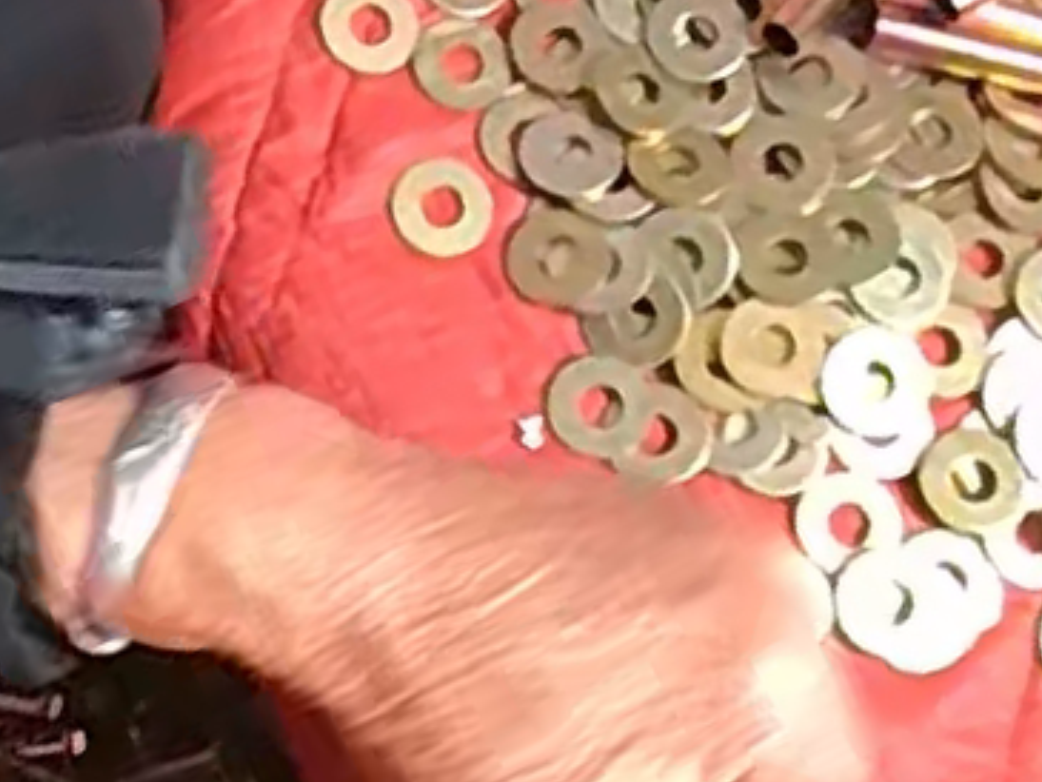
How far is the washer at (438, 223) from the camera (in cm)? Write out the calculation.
Endpoints: (387, 208), (494, 208)
Real span ≈ 2.6 cm
Span in the image = 494 - 387 = 107 px
Focal length ≈ 1630 px
Distance = focal length × real span / span in the image = 1630 × 2.6 / 107 = 39.6 cm
